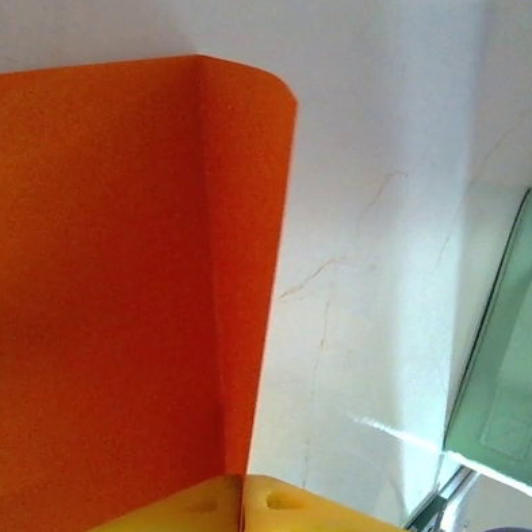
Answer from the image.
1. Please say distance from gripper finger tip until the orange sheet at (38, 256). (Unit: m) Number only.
0.06
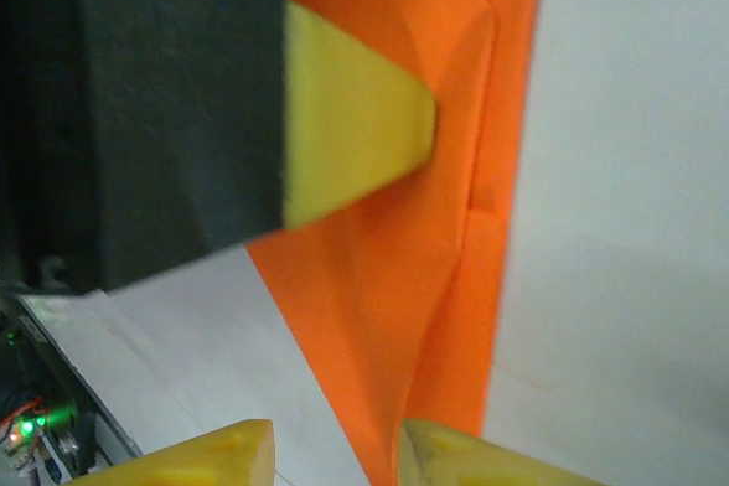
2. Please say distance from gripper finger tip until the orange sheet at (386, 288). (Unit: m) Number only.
0.04
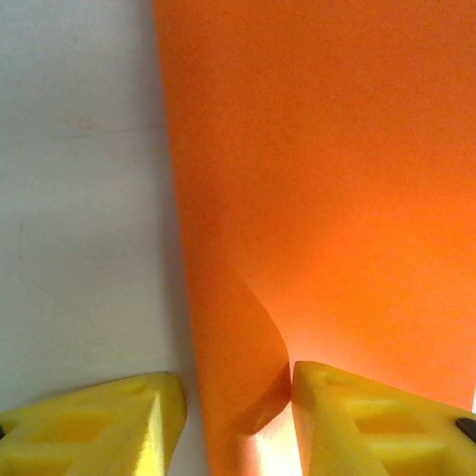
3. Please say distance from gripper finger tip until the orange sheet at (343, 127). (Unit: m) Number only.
0.06
